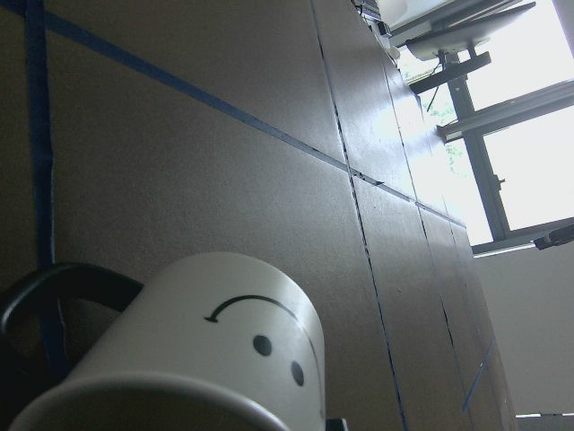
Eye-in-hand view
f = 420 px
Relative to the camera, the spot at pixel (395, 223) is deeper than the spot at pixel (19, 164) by 47.0 cm.
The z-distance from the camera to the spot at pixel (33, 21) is 20.1 cm.
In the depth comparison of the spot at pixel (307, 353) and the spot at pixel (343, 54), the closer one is the spot at pixel (307, 353).
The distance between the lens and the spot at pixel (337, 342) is 37.8 cm.
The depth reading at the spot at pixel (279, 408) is 10.2 cm.
